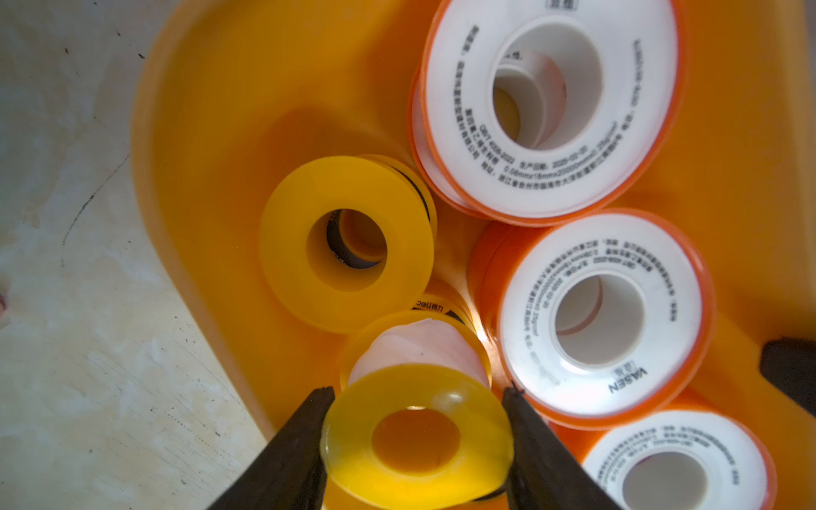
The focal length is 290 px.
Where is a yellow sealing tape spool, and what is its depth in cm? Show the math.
Position in the image: (335, 296)
Edge pixels: (347, 156), (347, 332)
Size in the image = 332 - 156 = 176 px
Real size ≈ 5.5 cm
Distance = focal length * real size / size in the image = 290 * 5.5 / 176 = 9.1 cm
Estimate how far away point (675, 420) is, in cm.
9.9
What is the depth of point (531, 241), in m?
0.09
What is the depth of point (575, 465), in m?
0.06
